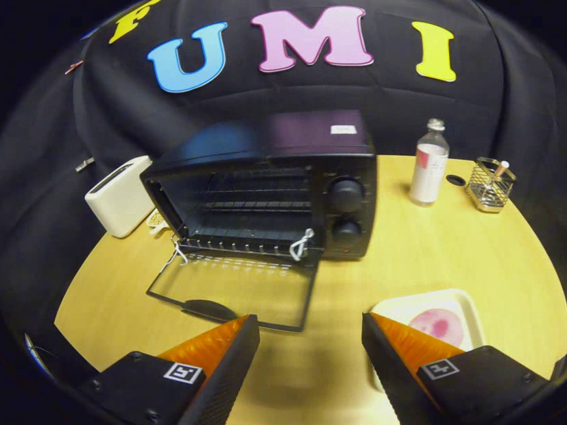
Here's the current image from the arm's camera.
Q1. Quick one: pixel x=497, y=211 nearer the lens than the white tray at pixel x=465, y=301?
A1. no

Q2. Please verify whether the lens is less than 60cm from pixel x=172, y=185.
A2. yes

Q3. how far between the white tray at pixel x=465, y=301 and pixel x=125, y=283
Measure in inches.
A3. approximately 24.4in

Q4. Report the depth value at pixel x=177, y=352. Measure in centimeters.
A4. approximately 8.3cm

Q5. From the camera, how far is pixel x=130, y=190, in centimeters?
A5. approximately 49.3cm

